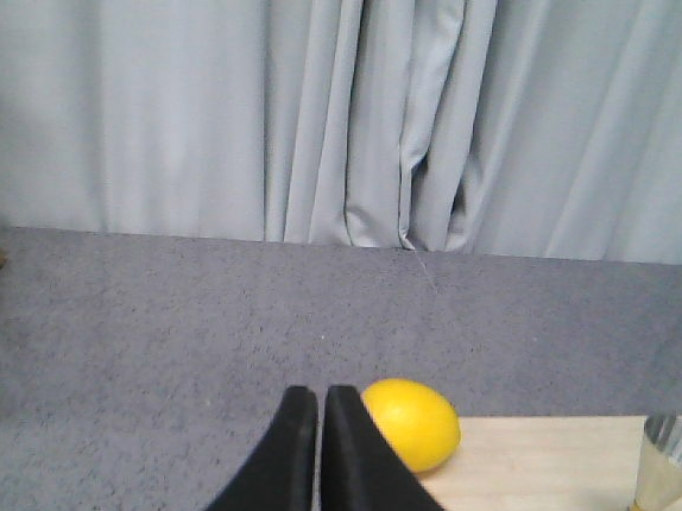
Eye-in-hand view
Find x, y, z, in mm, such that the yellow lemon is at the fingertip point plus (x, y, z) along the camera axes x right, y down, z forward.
(66, 79, 309)
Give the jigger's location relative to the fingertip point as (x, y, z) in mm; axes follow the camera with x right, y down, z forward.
(225, 84, 264)
